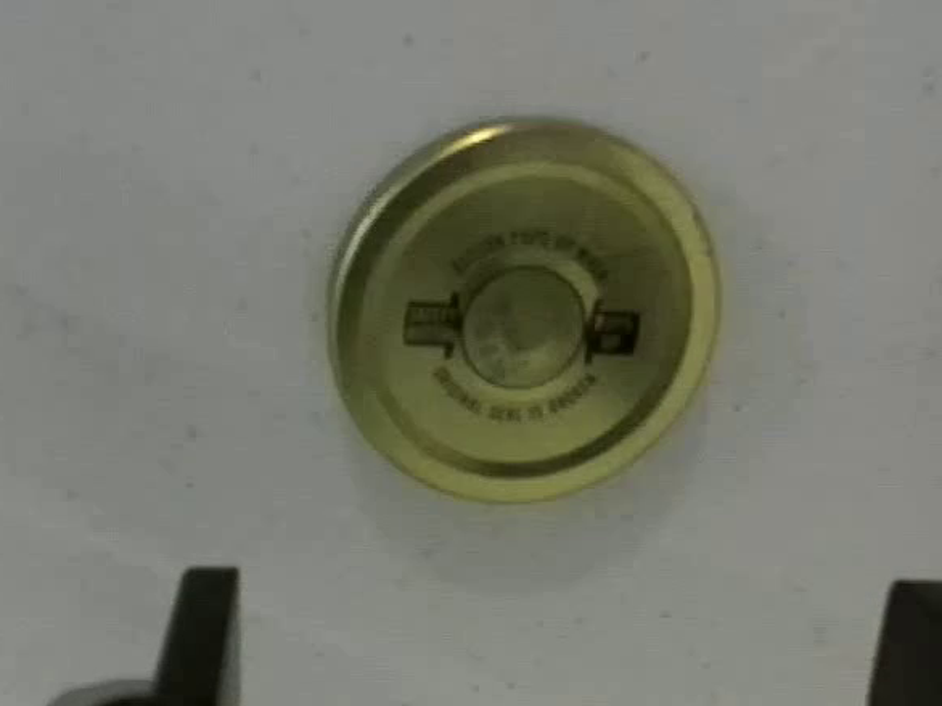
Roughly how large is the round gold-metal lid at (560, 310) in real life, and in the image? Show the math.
Physical span ≈ 6.6 cm
Endpoints: (333, 310), (717, 310)
Span in the image = 717 - 333 = 384 px
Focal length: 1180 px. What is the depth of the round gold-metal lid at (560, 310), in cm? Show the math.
Depth = focal length · physical span / span in the image = 1180 · 6.6 / 384 = 20.3 cm
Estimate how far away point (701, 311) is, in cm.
20.3
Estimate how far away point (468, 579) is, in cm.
23.3
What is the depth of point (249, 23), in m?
0.19
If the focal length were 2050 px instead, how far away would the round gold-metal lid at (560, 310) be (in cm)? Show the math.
Depth = focal length · physical span / span in the image = 2050 · 6.6 / 384 = 35.2 cm
